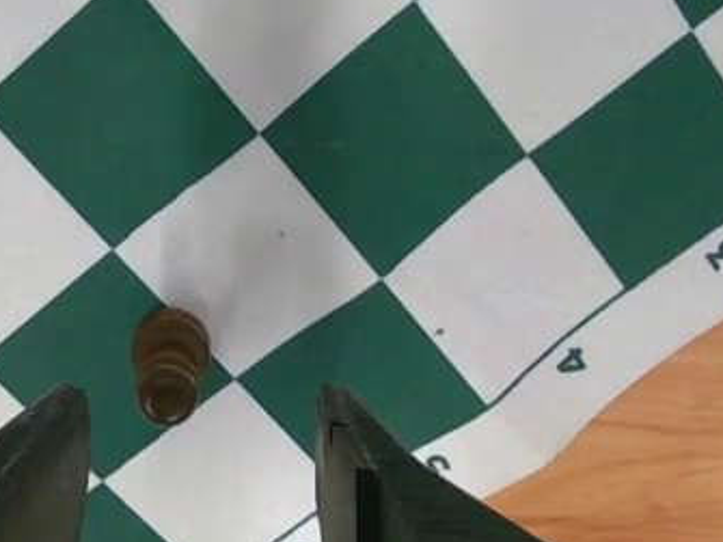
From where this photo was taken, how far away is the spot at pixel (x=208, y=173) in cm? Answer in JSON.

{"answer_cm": 18}

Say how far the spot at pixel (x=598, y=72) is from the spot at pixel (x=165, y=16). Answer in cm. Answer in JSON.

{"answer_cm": 8}

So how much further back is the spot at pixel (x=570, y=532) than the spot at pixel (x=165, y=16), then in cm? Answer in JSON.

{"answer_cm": 5}

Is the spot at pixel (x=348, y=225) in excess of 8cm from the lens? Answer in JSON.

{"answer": true}

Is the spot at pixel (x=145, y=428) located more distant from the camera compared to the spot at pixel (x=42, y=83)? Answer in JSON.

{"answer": true}

